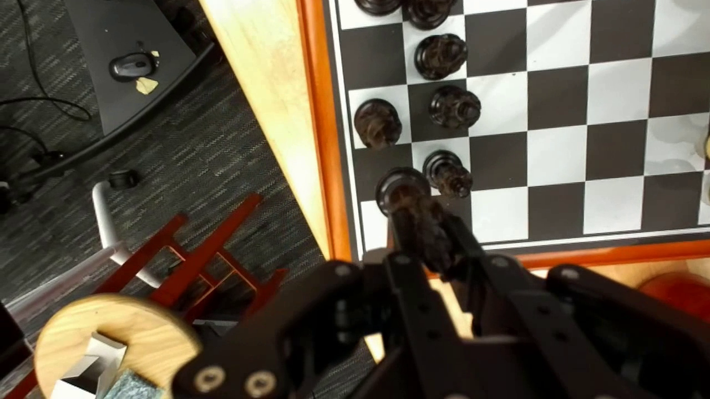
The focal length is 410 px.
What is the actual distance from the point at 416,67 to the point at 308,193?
0.123m

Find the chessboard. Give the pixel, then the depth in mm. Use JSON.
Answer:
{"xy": [556, 97], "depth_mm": 273}

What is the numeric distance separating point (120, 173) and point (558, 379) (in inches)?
59.10

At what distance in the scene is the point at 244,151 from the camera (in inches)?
52.55

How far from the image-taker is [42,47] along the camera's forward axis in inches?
50.61

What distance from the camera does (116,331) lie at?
28.89 inches

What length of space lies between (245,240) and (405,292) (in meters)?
1.385

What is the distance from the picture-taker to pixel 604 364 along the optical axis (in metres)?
0.077

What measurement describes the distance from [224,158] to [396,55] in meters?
1.171

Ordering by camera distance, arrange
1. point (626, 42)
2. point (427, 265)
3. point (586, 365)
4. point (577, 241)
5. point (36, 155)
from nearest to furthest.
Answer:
point (586, 365) → point (427, 265) → point (626, 42) → point (577, 241) → point (36, 155)

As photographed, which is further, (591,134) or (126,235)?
(126,235)

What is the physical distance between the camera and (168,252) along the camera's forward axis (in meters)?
1.405

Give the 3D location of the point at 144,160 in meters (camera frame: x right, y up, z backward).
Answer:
(-0.705, 0.130, -1.360)

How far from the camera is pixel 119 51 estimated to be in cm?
110.2

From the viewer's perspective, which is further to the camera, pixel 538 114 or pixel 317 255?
pixel 317 255

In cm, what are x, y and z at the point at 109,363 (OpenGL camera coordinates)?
(-44.2, -29.4, -73.2)

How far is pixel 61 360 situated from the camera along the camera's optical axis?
758 millimetres

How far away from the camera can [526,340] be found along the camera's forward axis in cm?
9.1
